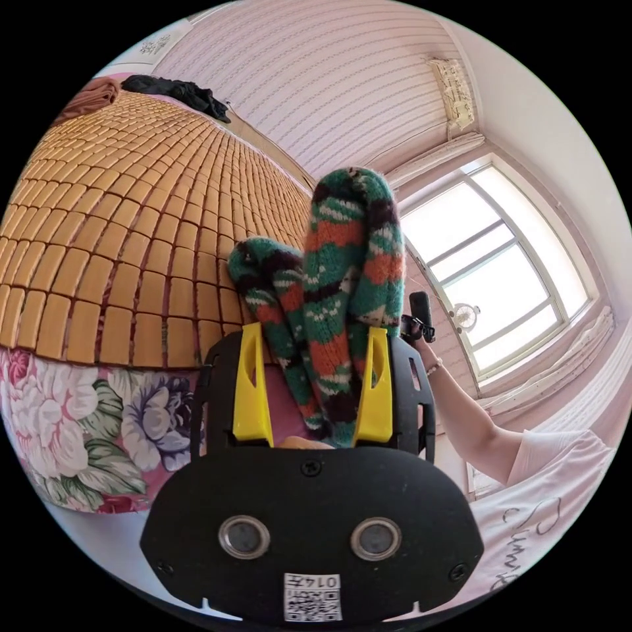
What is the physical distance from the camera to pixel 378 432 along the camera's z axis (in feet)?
0.200

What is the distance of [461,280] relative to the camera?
176.3 cm

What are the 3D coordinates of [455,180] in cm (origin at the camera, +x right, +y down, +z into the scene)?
(195.9, -201.2, 169.3)

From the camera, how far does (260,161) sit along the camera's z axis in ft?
1.942

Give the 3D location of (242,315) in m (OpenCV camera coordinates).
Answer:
(-0.087, -0.008, 0.203)

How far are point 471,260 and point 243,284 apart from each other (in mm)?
2544

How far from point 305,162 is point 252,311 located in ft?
7.820

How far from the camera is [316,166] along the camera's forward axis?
1.777 m

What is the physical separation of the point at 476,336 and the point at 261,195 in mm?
2339

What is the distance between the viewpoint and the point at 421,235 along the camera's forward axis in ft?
6.863

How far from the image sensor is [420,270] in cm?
192.7

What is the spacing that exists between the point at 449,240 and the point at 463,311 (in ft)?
3.122

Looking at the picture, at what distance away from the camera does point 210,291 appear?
17.9cm

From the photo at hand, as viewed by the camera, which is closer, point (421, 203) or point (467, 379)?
point (467, 379)

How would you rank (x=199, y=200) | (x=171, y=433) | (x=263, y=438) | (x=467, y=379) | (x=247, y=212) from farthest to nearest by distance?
(x=467, y=379) → (x=247, y=212) → (x=199, y=200) → (x=171, y=433) → (x=263, y=438)

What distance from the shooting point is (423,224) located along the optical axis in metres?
2.074

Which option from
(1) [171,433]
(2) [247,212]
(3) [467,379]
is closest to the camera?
(1) [171,433]

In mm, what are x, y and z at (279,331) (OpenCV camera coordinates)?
(-43, 10, 203)

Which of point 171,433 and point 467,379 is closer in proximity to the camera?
point 171,433

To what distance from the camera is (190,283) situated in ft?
0.533

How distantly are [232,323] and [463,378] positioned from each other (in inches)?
85.69

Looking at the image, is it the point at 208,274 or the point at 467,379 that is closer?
the point at 208,274

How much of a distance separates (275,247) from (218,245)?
3.43 inches
